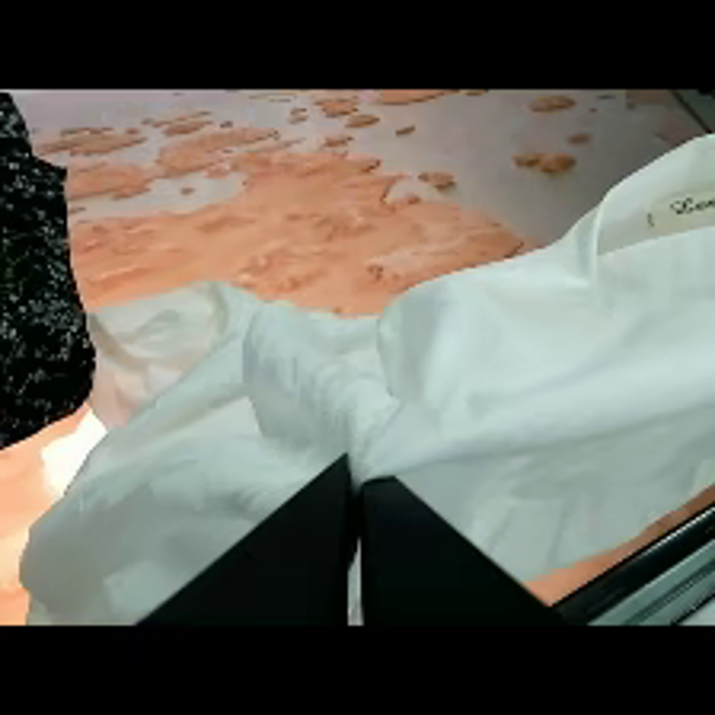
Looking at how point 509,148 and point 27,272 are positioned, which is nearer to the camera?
point 27,272

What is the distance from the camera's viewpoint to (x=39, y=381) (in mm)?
562

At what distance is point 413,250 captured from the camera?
763 millimetres

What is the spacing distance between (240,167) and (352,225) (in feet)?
0.406

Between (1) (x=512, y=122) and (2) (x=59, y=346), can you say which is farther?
(1) (x=512, y=122)

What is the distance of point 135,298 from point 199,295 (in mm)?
54

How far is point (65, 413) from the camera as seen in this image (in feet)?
1.924

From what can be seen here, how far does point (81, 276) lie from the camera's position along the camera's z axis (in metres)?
0.651

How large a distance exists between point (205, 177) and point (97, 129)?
112 mm

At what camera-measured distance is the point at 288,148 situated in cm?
78.5

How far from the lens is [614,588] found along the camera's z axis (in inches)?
24.20

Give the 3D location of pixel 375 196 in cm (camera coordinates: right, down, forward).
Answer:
(4.2, -17.8, 78.5)

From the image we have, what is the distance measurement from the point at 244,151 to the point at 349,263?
0.525ft

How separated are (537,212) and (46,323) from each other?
526 mm

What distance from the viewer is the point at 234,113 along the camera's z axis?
0.789 m

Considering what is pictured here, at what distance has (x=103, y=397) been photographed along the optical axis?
0.606m

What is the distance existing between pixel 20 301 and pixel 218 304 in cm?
15.8

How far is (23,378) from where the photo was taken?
55.4 centimetres

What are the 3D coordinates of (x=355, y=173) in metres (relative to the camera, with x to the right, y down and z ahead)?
(0.023, -0.203, 0.792)

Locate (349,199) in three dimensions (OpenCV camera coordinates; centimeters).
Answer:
(1.6, -17.2, 77.4)
